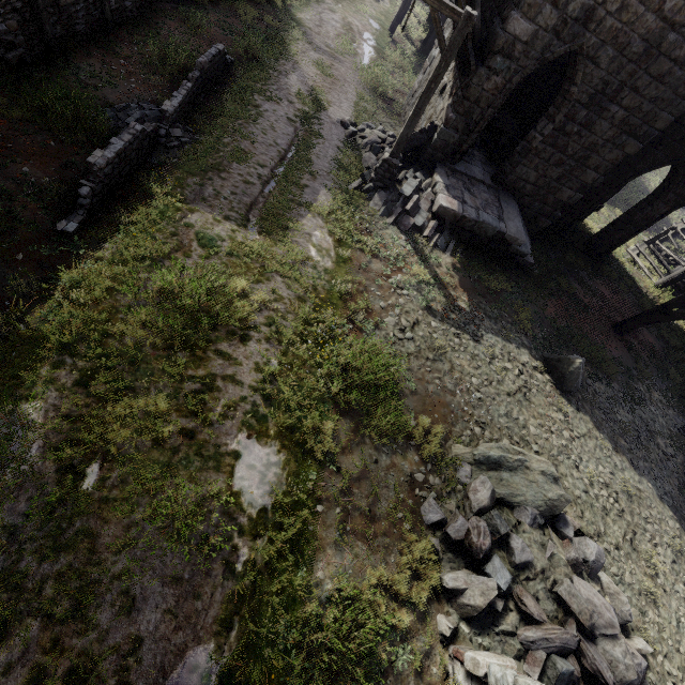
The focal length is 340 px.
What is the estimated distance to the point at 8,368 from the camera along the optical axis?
4.78 meters

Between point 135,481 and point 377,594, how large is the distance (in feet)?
12.5

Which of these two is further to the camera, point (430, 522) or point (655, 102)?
point (655, 102)

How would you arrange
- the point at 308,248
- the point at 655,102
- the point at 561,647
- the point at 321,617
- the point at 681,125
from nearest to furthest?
1. the point at 321,617
2. the point at 561,647
3. the point at 308,248
4. the point at 655,102
5. the point at 681,125

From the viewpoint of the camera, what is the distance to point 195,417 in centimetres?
536

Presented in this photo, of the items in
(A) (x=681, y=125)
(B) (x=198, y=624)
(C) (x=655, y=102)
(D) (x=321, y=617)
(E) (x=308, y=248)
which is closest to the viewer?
(B) (x=198, y=624)

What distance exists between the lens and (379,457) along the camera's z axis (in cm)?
635

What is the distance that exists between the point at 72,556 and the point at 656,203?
20226 mm

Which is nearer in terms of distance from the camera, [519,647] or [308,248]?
[519,647]

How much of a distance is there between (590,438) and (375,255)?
302 inches

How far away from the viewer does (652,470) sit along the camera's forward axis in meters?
9.77

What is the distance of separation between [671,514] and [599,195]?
11.5m

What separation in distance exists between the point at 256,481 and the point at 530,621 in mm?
4881

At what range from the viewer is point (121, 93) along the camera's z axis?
898 centimetres

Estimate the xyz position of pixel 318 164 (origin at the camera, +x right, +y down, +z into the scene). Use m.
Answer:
(-0.75, -5.54, 10.66)

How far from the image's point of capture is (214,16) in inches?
529

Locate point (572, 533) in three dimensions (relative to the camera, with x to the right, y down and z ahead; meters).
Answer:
(4.37, 3.64, 6.52)

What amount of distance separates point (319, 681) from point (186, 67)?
15221mm

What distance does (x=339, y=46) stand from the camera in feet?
54.1

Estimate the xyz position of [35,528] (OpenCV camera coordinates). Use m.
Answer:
(-3.56, 2.15, 3.97)

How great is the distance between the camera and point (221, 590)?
434 cm

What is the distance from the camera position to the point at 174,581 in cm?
423

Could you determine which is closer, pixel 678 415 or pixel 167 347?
pixel 167 347
